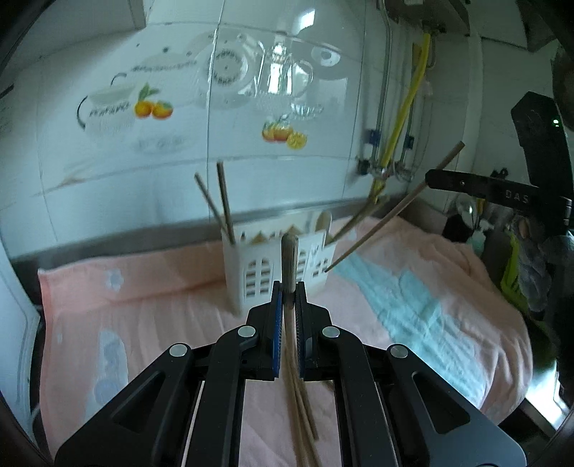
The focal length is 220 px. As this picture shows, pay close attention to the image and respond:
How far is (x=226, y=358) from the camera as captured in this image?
61 mm

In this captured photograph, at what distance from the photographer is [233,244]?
27.6 centimetres

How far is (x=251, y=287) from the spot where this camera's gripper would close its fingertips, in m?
0.20

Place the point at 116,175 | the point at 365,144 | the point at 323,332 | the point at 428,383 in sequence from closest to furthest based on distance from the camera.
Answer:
the point at 428,383 → the point at 323,332 → the point at 116,175 → the point at 365,144

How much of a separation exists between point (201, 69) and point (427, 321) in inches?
23.84

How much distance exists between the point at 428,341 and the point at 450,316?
0.11m

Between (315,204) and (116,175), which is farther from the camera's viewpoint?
(315,204)

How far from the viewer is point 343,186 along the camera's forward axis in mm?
540

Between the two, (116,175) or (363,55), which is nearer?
(116,175)

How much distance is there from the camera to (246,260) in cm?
29.1

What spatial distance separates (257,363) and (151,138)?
1.163 ft

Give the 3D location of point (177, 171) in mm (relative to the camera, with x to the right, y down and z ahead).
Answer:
(-188, -102, 329)

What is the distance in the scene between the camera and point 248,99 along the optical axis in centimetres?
32.8

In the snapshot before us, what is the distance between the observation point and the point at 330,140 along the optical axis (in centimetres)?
45.3

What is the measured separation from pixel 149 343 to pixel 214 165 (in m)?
0.32

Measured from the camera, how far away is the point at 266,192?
439mm

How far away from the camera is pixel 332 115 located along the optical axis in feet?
1.39

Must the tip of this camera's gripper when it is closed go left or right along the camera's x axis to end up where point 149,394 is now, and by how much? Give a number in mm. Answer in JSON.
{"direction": "left", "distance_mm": 43}

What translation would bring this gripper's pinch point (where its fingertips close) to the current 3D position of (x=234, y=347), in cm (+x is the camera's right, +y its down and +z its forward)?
(-1.9, 0.5, -6.3)

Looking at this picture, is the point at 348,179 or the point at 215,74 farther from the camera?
the point at 348,179

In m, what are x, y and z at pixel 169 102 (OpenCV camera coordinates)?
(-0.188, -0.203, 0.264)

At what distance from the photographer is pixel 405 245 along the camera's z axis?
22.90 inches

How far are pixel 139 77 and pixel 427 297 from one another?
691mm

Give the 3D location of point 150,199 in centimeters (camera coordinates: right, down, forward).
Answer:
(-23.8, -5.6, 32.4)

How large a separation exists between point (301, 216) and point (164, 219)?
0.815 feet

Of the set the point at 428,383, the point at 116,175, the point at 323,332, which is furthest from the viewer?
the point at 116,175

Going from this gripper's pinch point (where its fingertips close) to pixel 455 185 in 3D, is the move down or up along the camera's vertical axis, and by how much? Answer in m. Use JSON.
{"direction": "up", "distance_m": 0.077}
